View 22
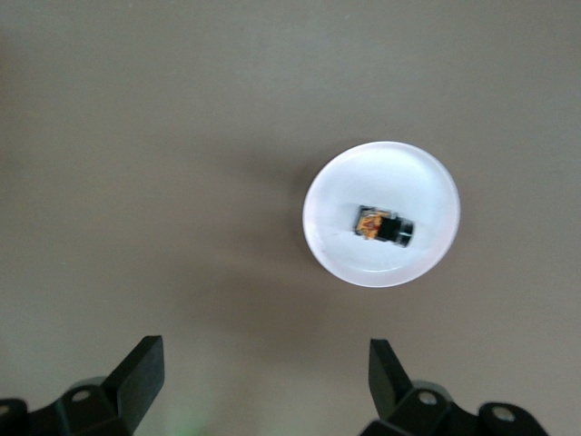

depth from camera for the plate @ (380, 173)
16.7 in
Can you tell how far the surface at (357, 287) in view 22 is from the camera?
18.8 in
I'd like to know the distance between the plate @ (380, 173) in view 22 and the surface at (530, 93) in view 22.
7.3 in
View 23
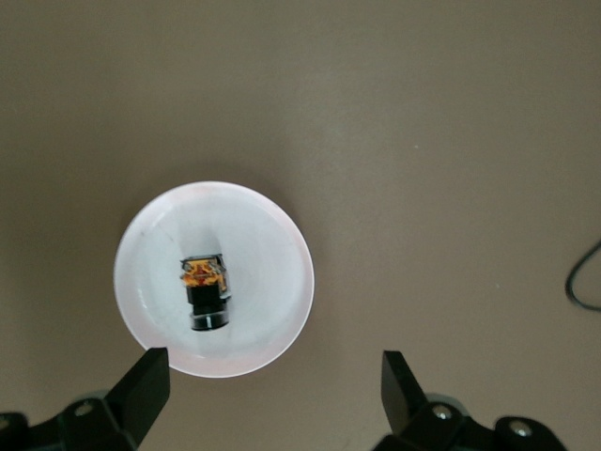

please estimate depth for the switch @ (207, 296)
12.8 in
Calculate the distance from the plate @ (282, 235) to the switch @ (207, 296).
3.5 in
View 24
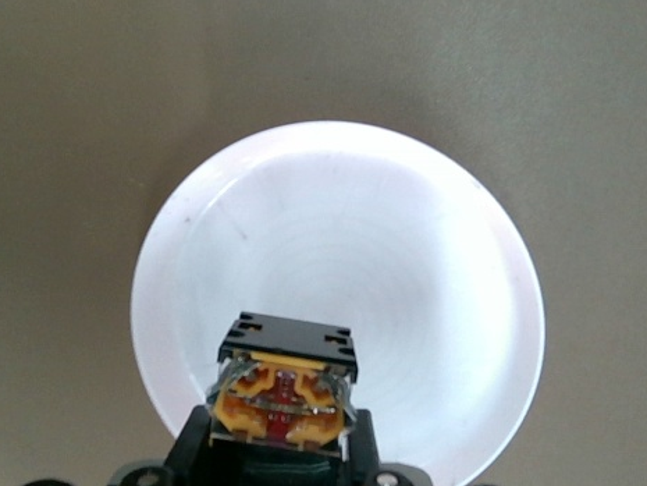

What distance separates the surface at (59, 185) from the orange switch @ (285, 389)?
7.5 in
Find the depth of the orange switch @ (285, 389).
5.5 in
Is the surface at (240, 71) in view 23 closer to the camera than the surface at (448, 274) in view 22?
yep
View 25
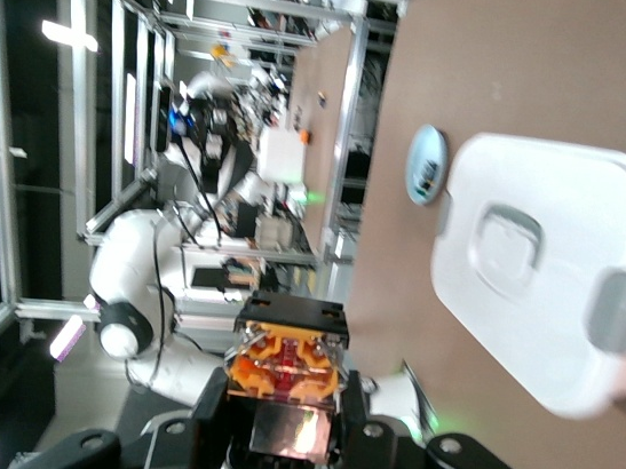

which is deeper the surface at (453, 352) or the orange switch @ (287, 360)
the surface at (453, 352)
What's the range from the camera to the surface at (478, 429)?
29.8 in
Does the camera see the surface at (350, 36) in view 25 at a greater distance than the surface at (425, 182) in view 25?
yep
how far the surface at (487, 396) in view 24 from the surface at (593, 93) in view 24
5.5 in
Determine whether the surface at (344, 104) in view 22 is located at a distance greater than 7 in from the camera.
yep
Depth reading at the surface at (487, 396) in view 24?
9.6 in
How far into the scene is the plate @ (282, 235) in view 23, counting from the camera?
13.6 in
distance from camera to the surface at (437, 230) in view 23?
13.9 in
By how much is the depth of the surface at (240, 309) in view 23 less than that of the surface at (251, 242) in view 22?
4.4 in
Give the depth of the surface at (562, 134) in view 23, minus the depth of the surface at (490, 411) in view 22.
9.8 in
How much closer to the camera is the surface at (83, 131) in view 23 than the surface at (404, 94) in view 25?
37.1 in
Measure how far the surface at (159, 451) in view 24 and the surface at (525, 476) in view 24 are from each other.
7.4 in
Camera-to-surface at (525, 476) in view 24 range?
10.2 in
